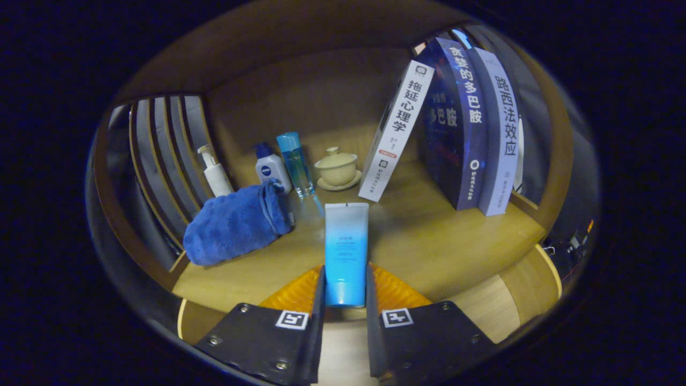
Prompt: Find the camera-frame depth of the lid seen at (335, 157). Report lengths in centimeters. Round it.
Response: I'd say 31 centimeters.

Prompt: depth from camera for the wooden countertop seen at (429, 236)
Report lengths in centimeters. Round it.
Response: Depth: 18 centimeters.

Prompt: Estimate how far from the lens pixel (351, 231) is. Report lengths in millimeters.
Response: It's 136 millimeters away.

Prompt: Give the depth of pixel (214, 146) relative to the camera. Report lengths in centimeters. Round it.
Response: Roughly 33 centimeters from the viewpoint.

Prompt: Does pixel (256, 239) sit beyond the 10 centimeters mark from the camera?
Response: yes

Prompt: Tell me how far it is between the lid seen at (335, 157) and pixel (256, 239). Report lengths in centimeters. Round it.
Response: Somewhere around 21 centimeters.

